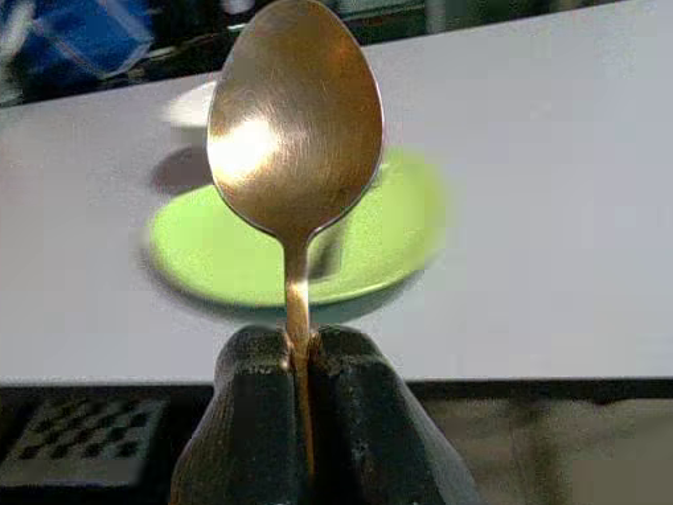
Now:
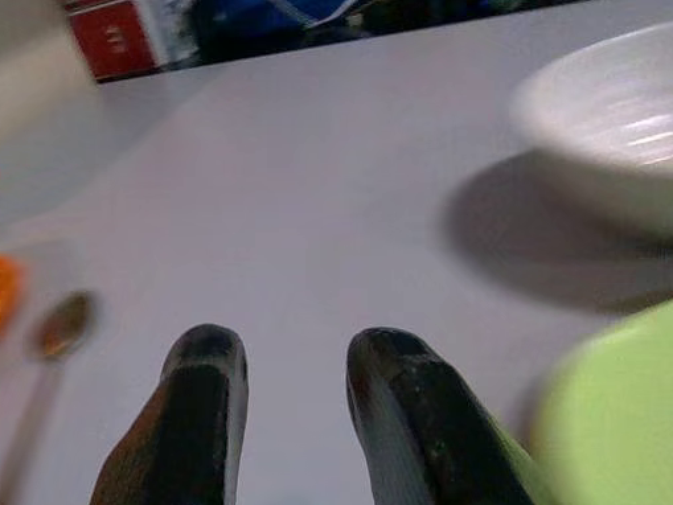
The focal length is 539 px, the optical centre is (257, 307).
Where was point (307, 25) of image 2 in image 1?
[99, 77]
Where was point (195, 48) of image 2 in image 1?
[19, 92]
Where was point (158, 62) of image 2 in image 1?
out of view
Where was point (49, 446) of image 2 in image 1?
out of view
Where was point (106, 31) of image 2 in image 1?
out of view
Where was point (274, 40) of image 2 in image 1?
[78, 85]
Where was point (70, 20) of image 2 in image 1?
out of view
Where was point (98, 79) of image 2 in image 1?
out of view
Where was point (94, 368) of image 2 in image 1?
out of view
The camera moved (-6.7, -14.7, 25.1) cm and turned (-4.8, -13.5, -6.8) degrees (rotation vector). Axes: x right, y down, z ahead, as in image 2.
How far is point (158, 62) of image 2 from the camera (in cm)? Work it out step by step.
In image 1: out of view, so can't triangulate
Depth ≈ 82.7 cm
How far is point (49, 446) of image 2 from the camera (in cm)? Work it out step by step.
In image 1: out of view, so can't triangulate
Depth ≈ 25.5 cm
